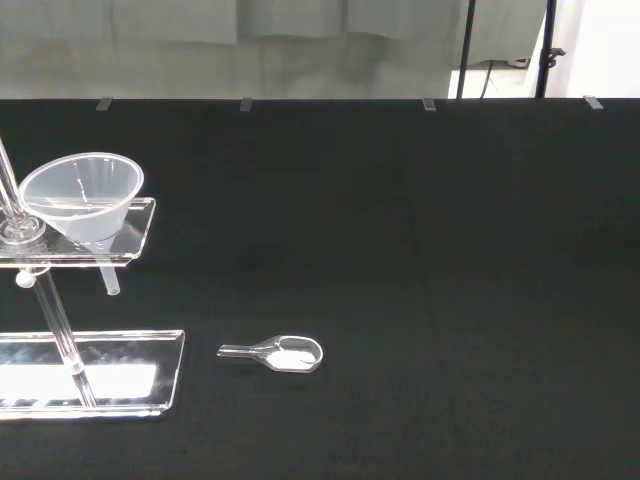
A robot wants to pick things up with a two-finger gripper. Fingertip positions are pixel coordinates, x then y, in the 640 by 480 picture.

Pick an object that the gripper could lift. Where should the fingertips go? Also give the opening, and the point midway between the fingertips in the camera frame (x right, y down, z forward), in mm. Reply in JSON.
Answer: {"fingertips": [[292, 370], [316, 331]], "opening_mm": 56, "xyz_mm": [-18, 113, 625]}

